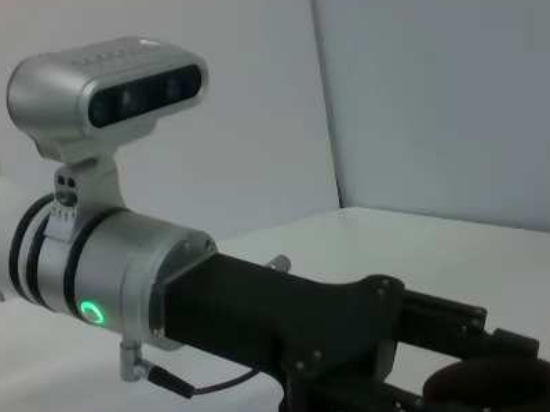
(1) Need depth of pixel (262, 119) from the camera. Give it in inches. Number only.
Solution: 36.2
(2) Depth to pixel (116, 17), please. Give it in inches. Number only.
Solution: 32.5
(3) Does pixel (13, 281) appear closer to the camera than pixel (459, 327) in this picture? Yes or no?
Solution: no
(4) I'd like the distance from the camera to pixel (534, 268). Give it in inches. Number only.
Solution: 25.1
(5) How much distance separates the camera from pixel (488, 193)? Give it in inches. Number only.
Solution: 30.6
